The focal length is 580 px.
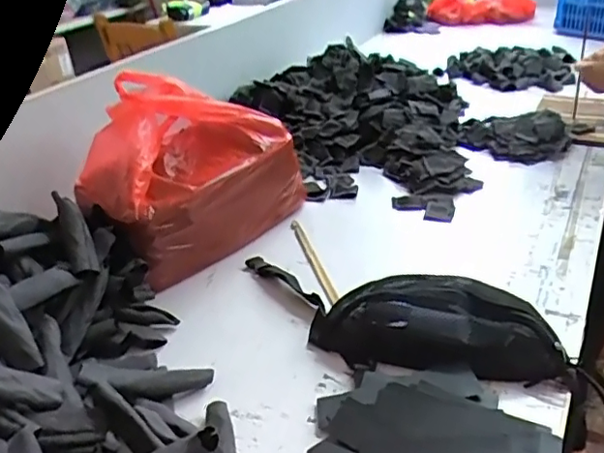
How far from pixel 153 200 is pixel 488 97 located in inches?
41.06

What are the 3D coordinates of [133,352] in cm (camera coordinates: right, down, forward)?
(-21.9, 16.4, 74.7)

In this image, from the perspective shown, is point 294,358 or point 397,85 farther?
point 397,85

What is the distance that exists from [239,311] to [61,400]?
11.23 inches

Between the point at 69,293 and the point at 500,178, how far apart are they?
2.732 ft

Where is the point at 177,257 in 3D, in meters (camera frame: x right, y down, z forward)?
(-0.186, 0.047, 0.859)

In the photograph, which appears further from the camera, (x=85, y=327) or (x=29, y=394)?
(x=85, y=327)

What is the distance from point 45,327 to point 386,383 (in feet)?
1.294

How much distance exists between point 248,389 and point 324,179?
1.864 ft

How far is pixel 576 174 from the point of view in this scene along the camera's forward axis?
3.610 ft

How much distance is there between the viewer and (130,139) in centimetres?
85.8

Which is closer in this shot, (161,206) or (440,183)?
(161,206)

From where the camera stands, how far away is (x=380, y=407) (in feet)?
2.020

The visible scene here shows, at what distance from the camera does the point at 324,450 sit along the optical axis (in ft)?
1.975

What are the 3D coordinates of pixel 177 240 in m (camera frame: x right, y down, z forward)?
(-0.180, 0.020, 0.832)

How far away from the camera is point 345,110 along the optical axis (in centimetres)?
129.4

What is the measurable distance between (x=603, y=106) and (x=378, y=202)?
574 mm

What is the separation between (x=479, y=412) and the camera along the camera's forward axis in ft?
1.992

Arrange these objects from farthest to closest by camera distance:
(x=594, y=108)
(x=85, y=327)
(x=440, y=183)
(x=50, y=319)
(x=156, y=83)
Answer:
1. (x=594, y=108)
2. (x=440, y=183)
3. (x=156, y=83)
4. (x=85, y=327)
5. (x=50, y=319)

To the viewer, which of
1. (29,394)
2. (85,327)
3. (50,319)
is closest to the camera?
(29,394)

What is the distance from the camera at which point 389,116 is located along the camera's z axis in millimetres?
1252

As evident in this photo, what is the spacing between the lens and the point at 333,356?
721mm

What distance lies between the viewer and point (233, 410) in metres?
0.661
